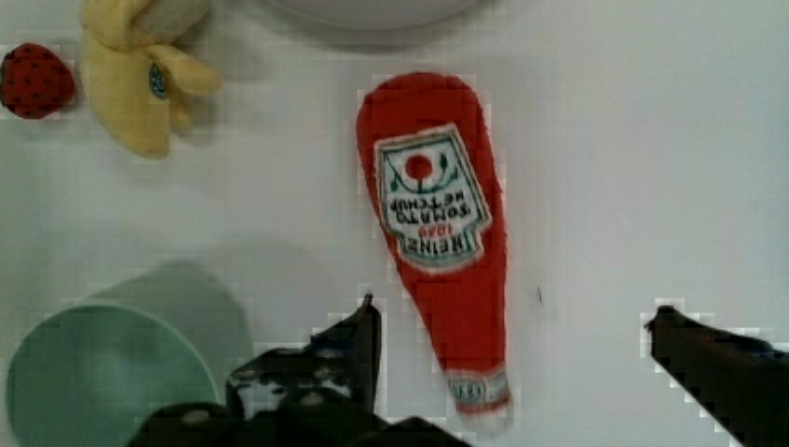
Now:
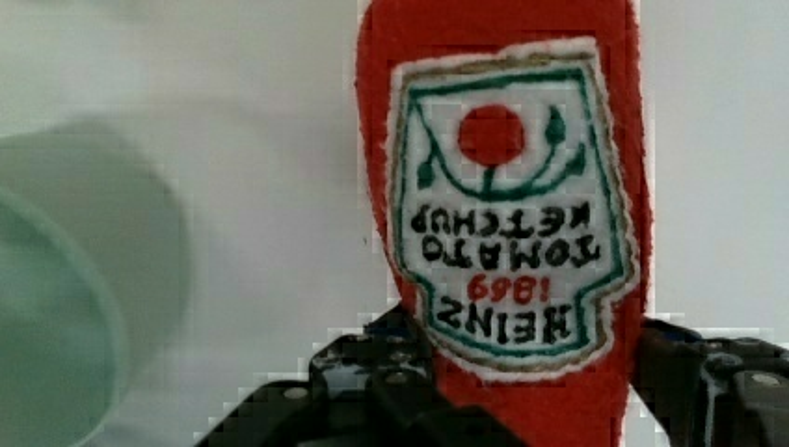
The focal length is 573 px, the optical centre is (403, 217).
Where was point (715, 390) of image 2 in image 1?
on the gripper
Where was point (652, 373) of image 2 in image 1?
on the gripper
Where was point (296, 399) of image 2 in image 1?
on the gripper
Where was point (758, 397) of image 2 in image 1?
on the gripper
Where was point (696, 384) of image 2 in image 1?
on the gripper
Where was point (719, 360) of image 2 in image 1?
on the gripper
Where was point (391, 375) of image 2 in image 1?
on the gripper
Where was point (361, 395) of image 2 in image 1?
on the gripper
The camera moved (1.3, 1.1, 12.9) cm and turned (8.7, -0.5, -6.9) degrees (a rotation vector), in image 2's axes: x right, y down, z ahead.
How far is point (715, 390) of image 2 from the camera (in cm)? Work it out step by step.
Match in image 1: it moves with the camera, so can't triangulate
Depth ≈ 11.5 cm
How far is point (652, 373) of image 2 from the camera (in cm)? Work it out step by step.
Match in image 1: it moves with the camera, so can't triangulate
Depth ≈ 14.0 cm
